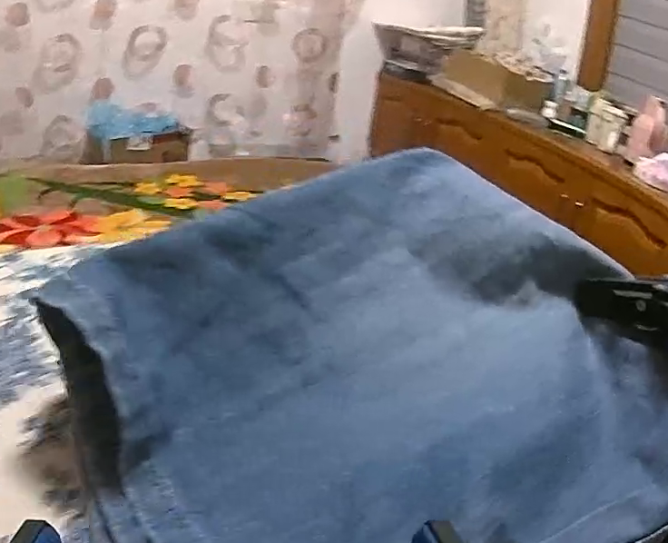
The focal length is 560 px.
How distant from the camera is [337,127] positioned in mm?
2369

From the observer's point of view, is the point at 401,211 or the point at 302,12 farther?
the point at 302,12

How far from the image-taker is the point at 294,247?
9.61 inches

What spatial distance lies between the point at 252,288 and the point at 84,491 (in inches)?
4.45

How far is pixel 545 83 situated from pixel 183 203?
139.7 cm

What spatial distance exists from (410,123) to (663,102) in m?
1.02

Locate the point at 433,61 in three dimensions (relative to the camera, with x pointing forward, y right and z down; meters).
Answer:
(2.115, 0.413, -0.843)

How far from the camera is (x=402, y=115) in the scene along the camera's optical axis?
2260 millimetres

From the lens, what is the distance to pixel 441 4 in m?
2.31

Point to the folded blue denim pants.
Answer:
(366, 404)

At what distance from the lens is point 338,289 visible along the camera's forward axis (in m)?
0.24

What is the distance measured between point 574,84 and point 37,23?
6.259 feet

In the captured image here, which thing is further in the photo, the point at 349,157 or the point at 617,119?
the point at 349,157

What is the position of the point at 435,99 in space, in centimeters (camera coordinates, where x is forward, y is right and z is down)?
(208.4, 40.1, -66.9)

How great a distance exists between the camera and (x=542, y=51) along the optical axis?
198.2 cm

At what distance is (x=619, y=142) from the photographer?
1680mm

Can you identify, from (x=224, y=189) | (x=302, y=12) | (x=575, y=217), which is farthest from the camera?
(x=302, y=12)

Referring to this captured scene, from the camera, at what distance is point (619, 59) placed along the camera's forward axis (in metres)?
1.81
